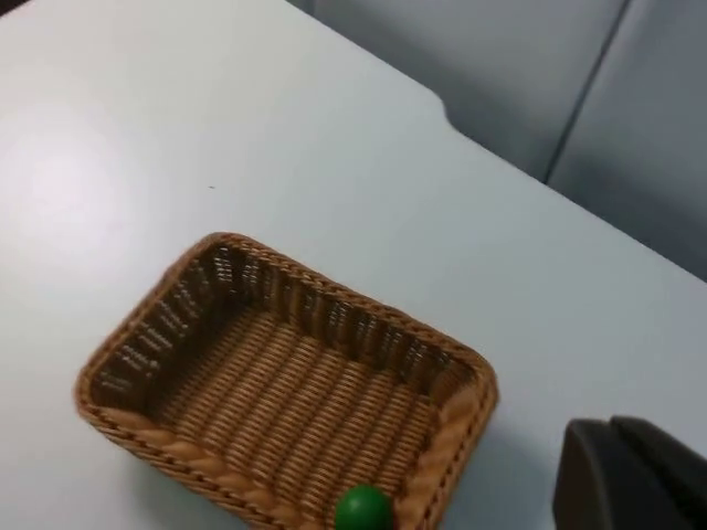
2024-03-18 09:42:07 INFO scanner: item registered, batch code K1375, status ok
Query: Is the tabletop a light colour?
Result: Yes, the tabletop is white.
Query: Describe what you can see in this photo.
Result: A brown woven basket sits on a white tabletop, with a round green object at its lower edge. Grey panels stand behind the table. Part of something dark shows in the bottom right corner.
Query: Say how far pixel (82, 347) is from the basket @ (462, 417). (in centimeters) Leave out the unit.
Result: 34.5
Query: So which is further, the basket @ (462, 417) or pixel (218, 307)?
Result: pixel (218, 307)
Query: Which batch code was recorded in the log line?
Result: The batch code was K1375.
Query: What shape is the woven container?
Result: It is rectangular with rounded corners.
